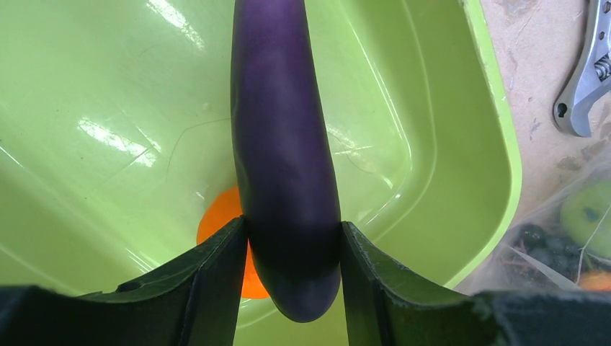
[request] How far ahead of your fingertips is the green fruit at 586,205, counting only the way the gripper faces? Give it in inches.
[reply] 3.5 in
[request] How much left-right adjustment before the fingers are lined up with the green fruit at 586,205? Give it in inches.
[reply] Right: 10.5 in
[request] In which lateral direction, left or right, does the orange fruit at 223,210 sit relative to the gripper?
[reply] Left
[request] How far forward is the orange fruit at 223,210, measured from the fingertips along where the gripper points? Give it in inches.
[reply] 1.2 in
[request] Is the dark purple eggplant within a radius of 2 in around the gripper fingertips? (Y/N)
[reply] Y
